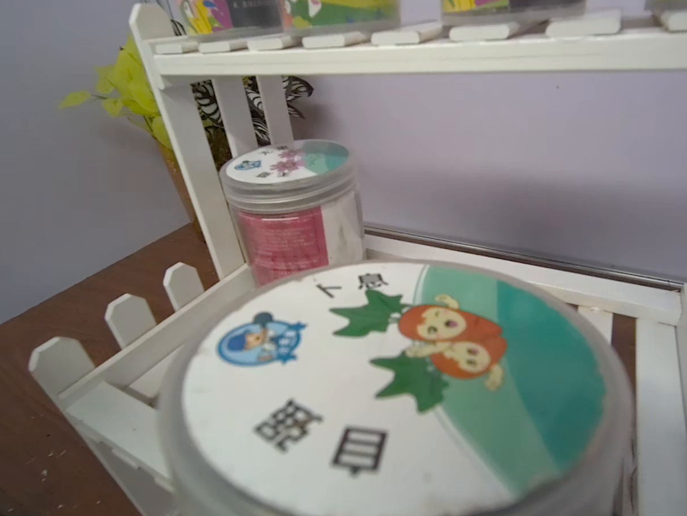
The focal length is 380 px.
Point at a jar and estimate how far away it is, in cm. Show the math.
Location: (395, 413)
Endpoints: (162, 441), (627, 441)
Span in pixels = 627 - 162 = 465 px
Real span ≈ 7.6 cm
Distance from the camera = focal length · real span / span in pixels = 380 · 7.6 / 465 = 6.2 cm
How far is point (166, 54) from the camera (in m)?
0.20
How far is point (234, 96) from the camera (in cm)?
25.8
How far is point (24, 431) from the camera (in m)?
0.39
